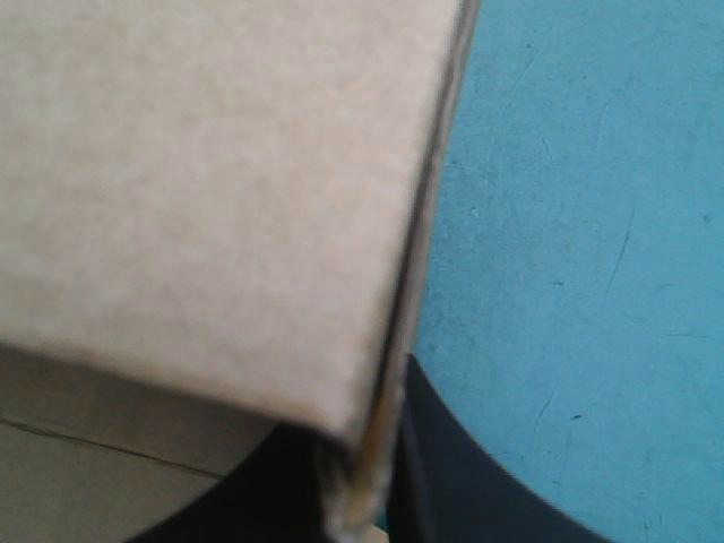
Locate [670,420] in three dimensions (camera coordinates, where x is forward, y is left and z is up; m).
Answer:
(0.230, -0.126, -0.071)

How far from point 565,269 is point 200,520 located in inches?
8.55

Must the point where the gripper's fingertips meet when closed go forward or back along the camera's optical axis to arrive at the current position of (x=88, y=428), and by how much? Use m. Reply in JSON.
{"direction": "forward", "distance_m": 0.079}

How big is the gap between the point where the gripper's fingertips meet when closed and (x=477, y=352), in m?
0.130

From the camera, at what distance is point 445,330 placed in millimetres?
245

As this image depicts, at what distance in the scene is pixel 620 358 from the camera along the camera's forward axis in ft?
0.780

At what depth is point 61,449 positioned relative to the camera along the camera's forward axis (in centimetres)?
20.3

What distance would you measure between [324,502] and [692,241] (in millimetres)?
238

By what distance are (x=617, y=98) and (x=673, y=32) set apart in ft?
0.158

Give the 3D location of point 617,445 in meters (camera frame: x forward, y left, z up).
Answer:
(0.229, -0.104, -0.081)

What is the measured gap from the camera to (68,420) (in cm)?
20.1

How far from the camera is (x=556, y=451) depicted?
22.9 centimetres

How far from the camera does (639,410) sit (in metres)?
0.232

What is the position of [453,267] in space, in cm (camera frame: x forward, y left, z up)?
(25.3, -4.2, -1.0)

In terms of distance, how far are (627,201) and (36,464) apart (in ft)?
0.866

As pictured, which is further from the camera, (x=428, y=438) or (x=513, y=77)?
(x=513, y=77)

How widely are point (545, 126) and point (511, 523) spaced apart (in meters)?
0.236

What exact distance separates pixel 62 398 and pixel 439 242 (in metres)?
0.162

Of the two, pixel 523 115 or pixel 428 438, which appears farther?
pixel 523 115

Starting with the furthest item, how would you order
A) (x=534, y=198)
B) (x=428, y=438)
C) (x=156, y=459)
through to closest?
1. (x=534, y=198)
2. (x=156, y=459)
3. (x=428, y=438)

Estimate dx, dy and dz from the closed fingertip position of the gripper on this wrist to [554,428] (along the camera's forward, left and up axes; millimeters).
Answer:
(109, -79, -43)

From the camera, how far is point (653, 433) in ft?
0.751

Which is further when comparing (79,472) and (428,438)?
(79,472)

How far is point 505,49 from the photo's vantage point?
0.927ft

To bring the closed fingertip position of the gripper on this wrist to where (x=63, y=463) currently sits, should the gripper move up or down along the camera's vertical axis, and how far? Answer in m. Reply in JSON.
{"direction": "down", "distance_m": 0.047}

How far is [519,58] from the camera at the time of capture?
0.280 metres

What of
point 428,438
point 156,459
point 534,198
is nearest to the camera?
point 428,438
